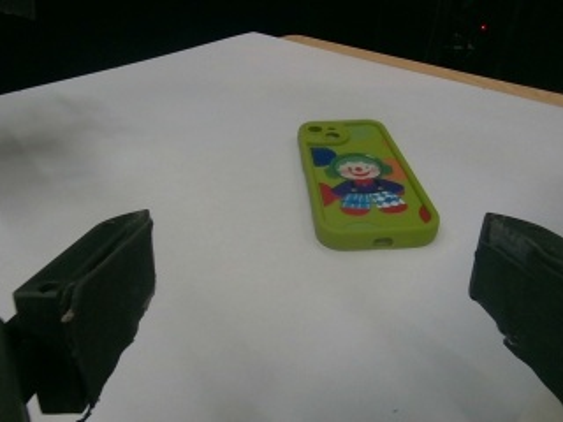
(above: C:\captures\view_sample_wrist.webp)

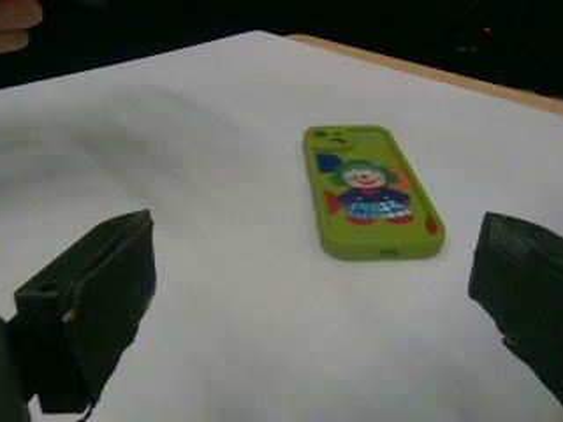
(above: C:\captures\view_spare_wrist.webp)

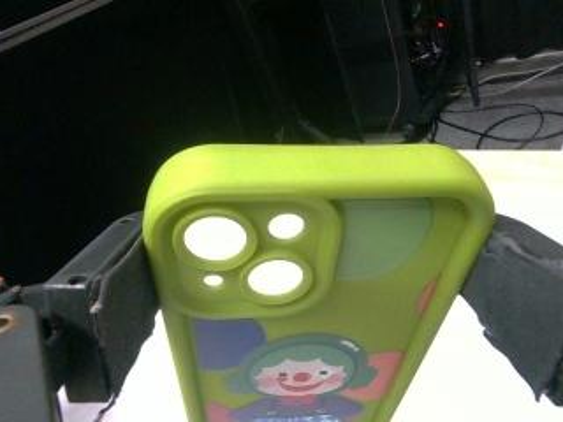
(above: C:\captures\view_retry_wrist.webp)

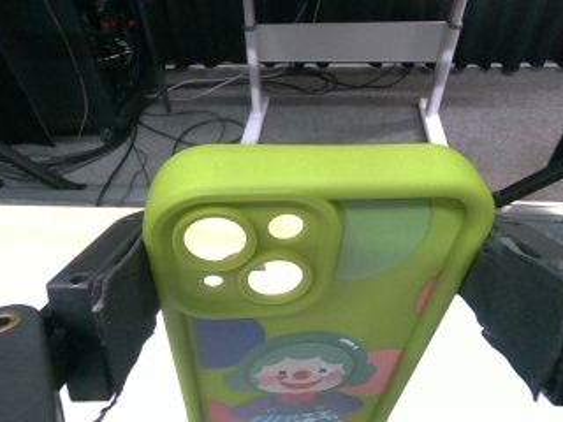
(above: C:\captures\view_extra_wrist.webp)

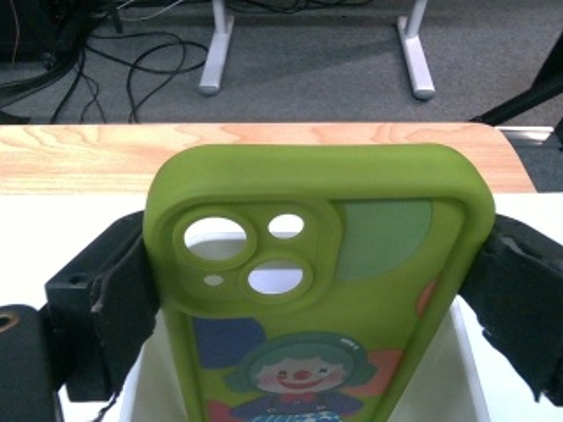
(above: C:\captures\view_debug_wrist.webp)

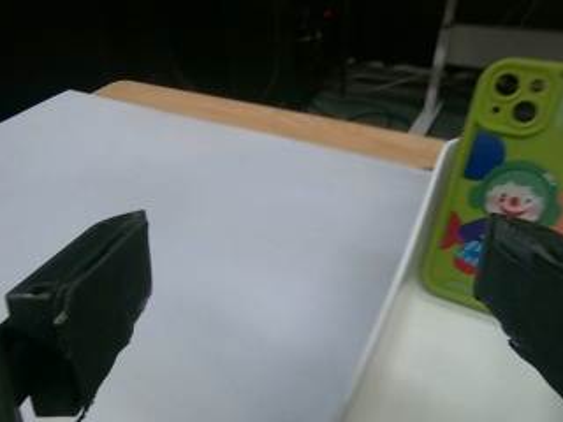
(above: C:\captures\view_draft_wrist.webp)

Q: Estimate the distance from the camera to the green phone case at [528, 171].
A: Maybe 22.4 cm.
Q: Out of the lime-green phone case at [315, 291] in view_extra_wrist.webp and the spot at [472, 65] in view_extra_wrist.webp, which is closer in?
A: That's the lime-green phone case at [315, 291] in view_extra_wrist.webp.
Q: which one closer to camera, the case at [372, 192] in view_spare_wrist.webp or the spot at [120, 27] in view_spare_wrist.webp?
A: Pretty sure it's the case at [372, 192] in view_spare_wrist.webp.
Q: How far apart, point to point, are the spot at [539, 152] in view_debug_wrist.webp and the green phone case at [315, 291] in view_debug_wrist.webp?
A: roughly 142.1 cm
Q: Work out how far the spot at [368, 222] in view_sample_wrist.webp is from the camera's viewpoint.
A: The depth is 23.6 cm.
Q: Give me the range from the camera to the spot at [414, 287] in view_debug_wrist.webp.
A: I'd say 9.0 cm.
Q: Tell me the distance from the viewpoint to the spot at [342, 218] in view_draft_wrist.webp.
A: Roughly 33.5 cm.
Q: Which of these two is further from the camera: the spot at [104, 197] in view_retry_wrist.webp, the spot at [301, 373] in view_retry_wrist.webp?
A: The spot at [104, 197] in view_retry_wrist.webp, by depth.
